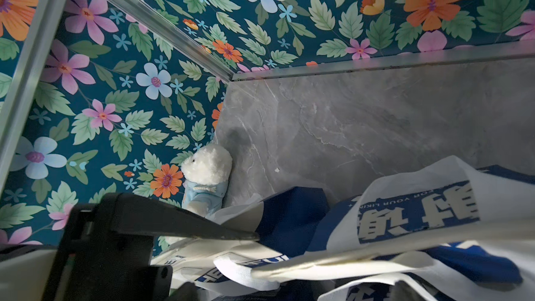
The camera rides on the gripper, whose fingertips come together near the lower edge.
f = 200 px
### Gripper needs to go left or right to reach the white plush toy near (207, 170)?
left

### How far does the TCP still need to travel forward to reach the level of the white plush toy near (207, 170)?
0.384 m

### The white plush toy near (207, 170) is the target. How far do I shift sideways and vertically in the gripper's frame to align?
left 0.201 m and down 0.118 m

